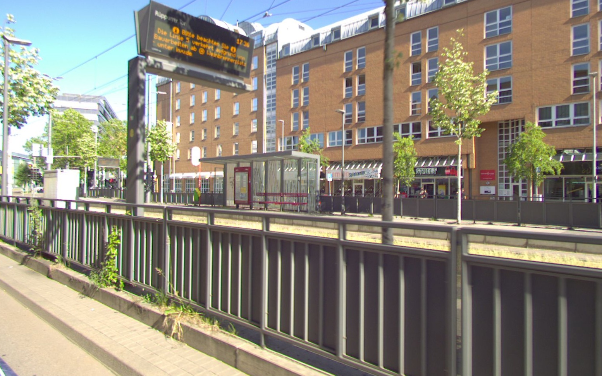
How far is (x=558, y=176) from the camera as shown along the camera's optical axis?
27934mm

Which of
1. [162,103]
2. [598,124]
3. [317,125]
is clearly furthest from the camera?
[162,103]

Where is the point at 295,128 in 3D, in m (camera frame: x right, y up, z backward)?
(-0.72, 7.26, -48.03)

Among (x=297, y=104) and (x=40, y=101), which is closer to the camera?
(x=40, y=101)

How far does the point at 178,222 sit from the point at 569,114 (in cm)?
2791

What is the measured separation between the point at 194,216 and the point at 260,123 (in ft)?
106

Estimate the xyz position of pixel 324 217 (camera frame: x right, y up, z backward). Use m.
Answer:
(0.93, -1.14, -15.41)

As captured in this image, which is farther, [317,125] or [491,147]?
[317,125]

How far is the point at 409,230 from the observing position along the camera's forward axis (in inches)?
458

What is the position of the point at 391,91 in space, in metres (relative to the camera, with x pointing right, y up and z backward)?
(0.69, 0.71, -2.92)

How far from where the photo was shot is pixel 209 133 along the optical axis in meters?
58.1

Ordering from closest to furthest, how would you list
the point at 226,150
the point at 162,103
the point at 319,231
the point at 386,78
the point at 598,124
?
the point at 386,78
the point at 319,231
the point at 598,124
the point at 226,150
the point at 162,103

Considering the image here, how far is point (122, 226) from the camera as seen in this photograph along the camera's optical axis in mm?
14408

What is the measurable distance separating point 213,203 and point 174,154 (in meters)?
5.17

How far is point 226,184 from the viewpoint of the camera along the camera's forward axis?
55.2m

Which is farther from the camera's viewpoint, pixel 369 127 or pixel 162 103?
pixel 162 103

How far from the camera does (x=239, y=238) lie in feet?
37.3

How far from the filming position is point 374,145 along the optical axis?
38750 millimetres

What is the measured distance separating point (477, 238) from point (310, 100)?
36151mm

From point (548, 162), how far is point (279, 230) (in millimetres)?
19024

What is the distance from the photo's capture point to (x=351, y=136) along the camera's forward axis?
4062cm

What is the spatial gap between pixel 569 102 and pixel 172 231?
29.2 meters

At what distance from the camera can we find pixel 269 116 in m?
49.5
